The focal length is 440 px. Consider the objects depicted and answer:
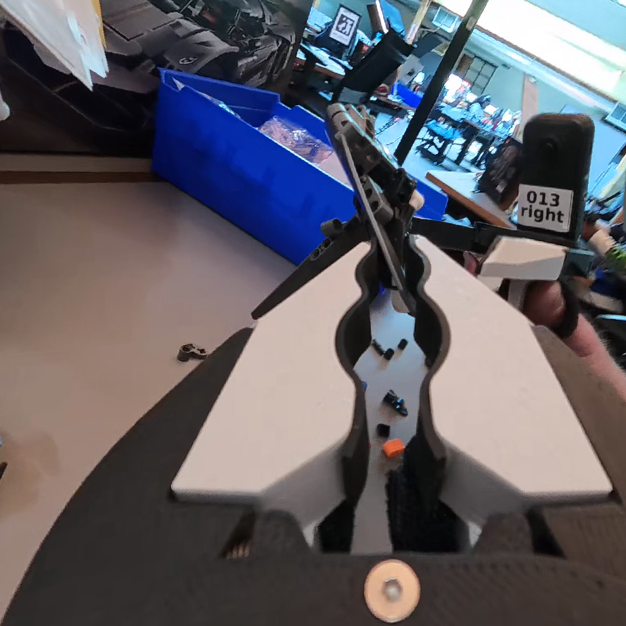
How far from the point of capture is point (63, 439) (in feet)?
0.772

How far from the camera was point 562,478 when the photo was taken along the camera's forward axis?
0.060m

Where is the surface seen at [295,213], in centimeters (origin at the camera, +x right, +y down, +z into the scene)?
(-1.2, -9.8, 42.8)

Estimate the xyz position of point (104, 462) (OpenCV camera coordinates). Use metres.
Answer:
(-0.030, 0.022, 0.076)

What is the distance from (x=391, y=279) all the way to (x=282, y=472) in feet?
0.269

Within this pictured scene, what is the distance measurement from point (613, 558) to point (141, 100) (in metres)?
0.528

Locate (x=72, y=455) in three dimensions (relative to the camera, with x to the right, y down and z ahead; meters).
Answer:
(-0.105, 0.063, 0.231)

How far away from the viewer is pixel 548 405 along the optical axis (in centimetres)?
7.1

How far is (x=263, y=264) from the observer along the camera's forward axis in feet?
1.417

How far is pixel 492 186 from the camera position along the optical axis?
1801 mm

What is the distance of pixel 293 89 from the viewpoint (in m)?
2.448

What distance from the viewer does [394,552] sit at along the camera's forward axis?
248 mm

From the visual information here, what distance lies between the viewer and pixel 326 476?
71 mm

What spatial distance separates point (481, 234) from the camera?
26.3 centimetres
